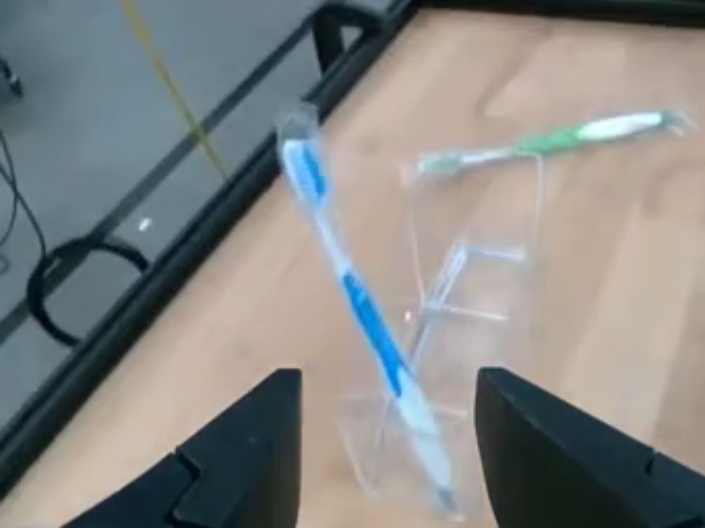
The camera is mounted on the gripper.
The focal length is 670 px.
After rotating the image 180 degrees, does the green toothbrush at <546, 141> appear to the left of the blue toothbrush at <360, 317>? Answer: yes
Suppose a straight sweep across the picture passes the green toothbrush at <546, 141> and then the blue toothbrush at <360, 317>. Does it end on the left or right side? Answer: left
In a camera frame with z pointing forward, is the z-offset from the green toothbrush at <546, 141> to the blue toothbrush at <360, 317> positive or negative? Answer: negative
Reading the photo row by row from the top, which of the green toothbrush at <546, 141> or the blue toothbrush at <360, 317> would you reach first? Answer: the green toothbrush
